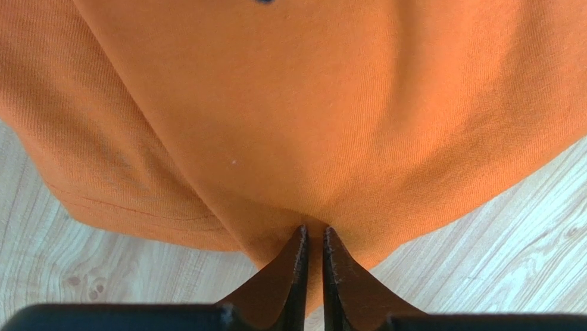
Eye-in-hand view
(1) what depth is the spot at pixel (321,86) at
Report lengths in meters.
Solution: 0.140m
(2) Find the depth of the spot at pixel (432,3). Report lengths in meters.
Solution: 0.129m
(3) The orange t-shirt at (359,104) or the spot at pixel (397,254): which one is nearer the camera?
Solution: the orange t-shirt at (359,104)
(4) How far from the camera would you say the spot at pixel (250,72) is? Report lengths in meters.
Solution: 0.139m
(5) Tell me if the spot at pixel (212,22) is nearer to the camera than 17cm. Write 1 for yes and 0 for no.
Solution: 1
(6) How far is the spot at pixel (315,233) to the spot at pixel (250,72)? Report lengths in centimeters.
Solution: 6.8cm
